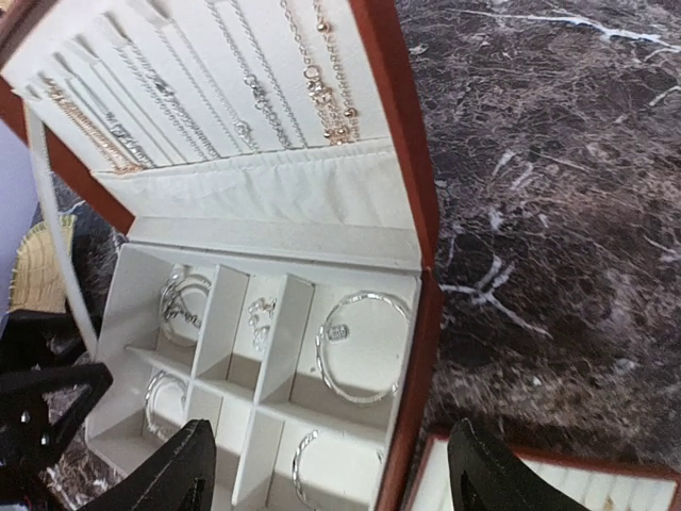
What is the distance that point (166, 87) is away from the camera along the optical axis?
13.0 cm

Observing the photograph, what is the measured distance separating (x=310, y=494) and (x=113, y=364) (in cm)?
17.8

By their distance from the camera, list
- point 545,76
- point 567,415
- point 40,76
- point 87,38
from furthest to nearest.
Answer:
point 545,76 > point 567,415 > point 40,76 > point 87,38

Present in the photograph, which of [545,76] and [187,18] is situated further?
[545,76]

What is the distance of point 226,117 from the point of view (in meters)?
0.139

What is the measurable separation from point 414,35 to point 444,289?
0.727ft

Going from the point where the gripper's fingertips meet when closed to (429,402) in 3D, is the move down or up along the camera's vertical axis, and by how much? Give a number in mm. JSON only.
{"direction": "down", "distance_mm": 33}

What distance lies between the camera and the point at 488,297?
0.198 metres

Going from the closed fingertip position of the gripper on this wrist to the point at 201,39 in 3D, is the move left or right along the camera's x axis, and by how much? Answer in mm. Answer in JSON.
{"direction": "left", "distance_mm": 45}

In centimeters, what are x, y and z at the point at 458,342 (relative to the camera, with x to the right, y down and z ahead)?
(7.4, 5.0, 19.9)

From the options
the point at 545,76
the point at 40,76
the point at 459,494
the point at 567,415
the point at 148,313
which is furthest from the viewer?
the point at 148,313

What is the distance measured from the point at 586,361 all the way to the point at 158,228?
28.8 cm

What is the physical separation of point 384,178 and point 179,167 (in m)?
0.110

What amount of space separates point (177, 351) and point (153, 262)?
0.248 feet

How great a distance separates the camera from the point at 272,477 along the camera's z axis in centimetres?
21.3

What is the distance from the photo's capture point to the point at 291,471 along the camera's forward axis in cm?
20.8

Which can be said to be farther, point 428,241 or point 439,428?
point 439,428

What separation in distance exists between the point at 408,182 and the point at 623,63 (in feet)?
0.809

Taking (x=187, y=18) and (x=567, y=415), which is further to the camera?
(x=567, y=415)

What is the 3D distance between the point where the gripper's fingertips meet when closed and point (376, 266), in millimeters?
90

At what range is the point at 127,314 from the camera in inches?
10.08

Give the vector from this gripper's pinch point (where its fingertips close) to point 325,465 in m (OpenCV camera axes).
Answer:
(-0.004, 0.078, 0.108)

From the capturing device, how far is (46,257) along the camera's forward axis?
1.358ft

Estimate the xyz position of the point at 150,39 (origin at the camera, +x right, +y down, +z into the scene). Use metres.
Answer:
(-0.068, -0.081, 0.109)

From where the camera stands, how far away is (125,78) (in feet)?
0.423

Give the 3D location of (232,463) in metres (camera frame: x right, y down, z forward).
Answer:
(-0.072, 0.151, 0.230)

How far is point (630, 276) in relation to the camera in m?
0.165
